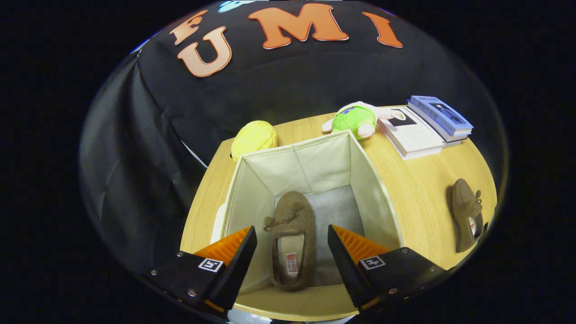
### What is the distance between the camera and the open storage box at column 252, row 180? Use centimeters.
26.1

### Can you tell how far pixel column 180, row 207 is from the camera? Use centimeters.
71.5

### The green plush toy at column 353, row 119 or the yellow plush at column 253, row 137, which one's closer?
green plush toy

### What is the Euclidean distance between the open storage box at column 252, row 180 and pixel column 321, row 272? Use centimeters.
23.8

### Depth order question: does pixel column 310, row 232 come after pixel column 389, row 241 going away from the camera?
Yes.

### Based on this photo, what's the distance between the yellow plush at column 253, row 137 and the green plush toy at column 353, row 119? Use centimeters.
29.3

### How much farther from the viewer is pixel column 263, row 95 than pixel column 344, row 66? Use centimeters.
14.4

